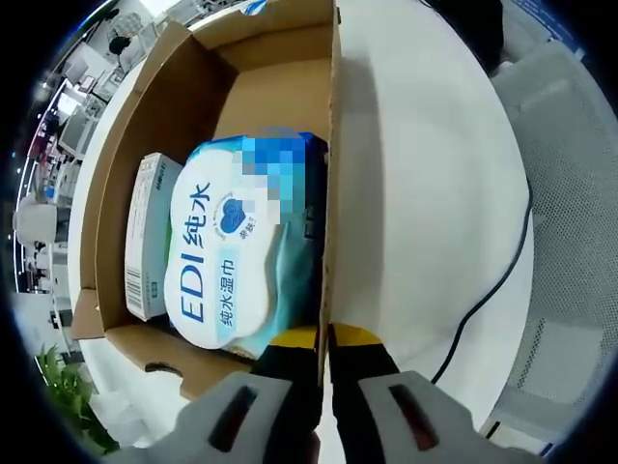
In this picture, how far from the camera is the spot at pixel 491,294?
About 0.115 m
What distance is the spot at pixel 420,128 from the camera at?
About 0.141 m
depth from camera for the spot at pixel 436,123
About 0.139 m
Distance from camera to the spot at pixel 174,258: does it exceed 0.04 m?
Yes
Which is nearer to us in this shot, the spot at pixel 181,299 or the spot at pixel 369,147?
The spot at pixel 181,299
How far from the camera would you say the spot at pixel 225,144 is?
About 0.104 m
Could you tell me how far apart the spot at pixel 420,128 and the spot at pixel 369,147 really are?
About 0.052 m
